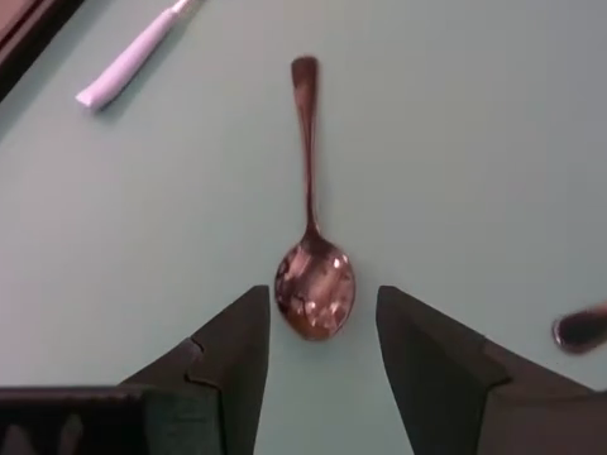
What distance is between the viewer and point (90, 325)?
0.21 m

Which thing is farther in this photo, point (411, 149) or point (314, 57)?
point (314, 57)

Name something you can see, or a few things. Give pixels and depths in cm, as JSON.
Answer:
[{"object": "black spoon", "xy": [311, 271], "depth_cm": 18.4}]

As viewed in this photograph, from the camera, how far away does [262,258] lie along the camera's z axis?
0.21m

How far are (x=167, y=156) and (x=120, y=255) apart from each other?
2.50 inches

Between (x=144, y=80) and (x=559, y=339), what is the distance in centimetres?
27.0

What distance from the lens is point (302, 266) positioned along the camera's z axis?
18.6 centimetres

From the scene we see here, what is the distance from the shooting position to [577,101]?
224mm

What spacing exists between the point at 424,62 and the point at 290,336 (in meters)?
0.17

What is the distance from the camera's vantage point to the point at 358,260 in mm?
206

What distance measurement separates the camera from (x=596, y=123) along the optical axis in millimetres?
218

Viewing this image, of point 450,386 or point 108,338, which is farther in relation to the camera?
point 108,338

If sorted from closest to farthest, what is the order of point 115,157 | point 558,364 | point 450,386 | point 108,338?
point 450,386
point 558,364
point 108,338
point 115,157

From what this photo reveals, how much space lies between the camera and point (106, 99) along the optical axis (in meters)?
0.25

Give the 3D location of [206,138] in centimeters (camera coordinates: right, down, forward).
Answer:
(-5.7, -5.2, 23.9)

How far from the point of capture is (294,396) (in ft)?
0.62

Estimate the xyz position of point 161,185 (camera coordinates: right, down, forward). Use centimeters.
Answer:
(-8.2, -2.4, 23.2)

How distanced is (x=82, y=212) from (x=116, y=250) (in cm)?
3.4
